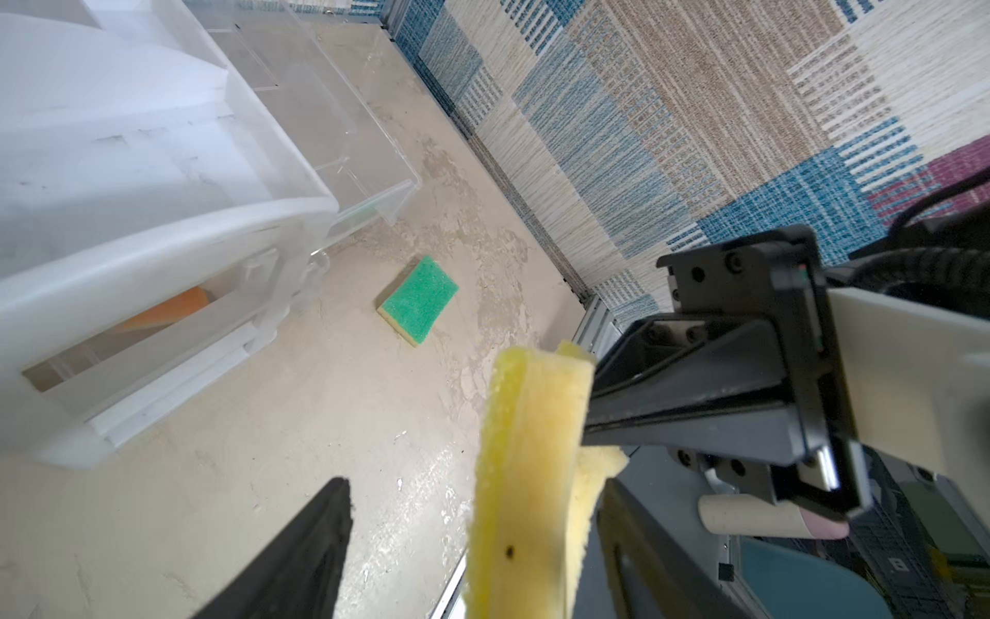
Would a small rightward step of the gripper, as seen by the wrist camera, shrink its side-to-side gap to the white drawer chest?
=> no
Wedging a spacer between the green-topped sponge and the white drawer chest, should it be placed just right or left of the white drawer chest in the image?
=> right
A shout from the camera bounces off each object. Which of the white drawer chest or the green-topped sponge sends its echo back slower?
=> the green-topped sponge
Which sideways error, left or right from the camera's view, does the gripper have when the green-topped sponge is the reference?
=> right
